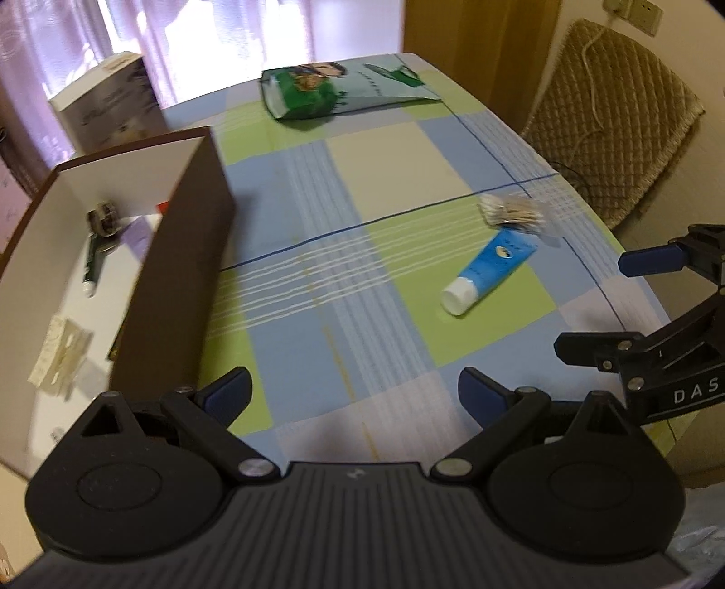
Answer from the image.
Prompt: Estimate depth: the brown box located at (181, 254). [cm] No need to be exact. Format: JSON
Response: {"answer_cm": 25}

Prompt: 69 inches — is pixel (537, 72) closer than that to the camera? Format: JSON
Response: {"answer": true}

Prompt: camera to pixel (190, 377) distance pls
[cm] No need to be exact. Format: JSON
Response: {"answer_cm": 26}

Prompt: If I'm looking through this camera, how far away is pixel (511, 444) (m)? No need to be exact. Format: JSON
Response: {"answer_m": 0.07}

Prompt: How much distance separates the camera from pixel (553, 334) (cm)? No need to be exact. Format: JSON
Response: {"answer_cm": 29}

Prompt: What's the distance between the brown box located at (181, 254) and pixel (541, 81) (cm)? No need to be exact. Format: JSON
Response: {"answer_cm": 109}

